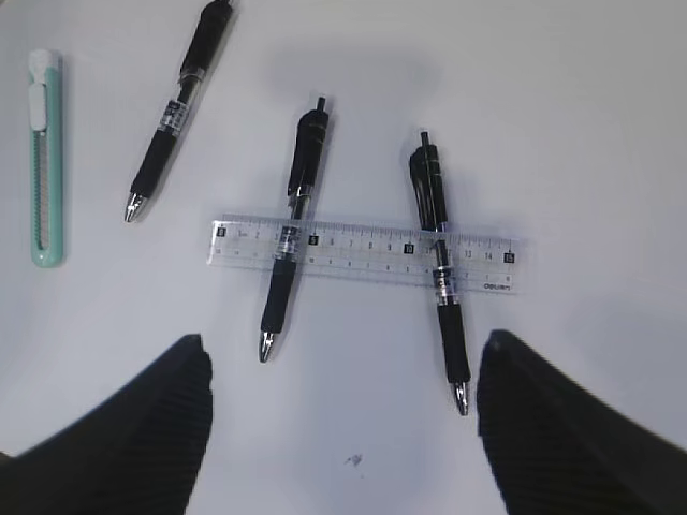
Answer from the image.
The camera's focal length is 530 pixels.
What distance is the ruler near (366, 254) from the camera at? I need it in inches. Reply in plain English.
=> Approximately 10.7 inches.
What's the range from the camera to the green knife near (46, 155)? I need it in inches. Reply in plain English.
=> 11.9 inches or so.
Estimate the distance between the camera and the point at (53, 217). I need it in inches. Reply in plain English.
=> It's about 11.6 inches away.
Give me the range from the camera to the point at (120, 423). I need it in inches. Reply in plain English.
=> That's 3.2 inches.
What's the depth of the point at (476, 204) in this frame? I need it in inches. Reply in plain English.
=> I'd say 11.1 inches.
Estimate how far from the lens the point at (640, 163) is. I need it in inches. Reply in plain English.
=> I'd estimate 10.9 inches.
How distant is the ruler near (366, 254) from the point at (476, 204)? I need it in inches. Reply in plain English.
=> Close to 2.6 inches.
